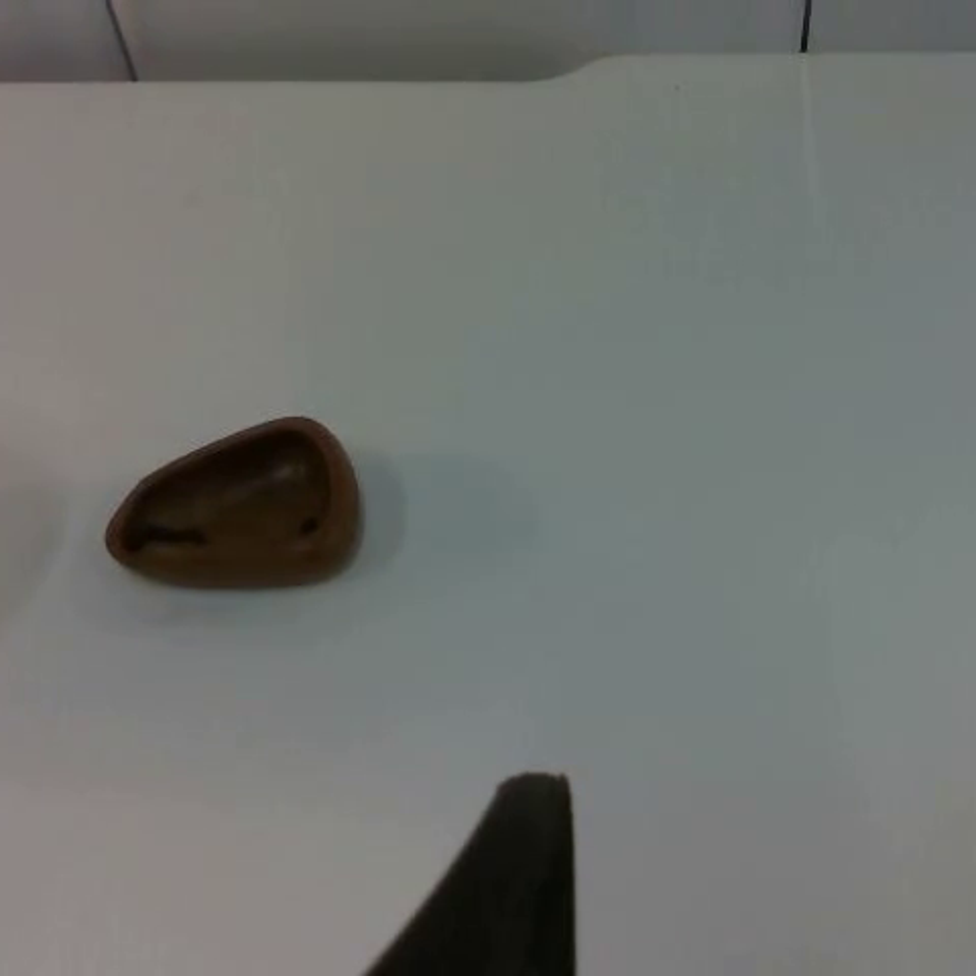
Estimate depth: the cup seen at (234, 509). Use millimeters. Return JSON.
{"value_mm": 496}
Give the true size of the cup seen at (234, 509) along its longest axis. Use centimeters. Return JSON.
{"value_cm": 9.6}
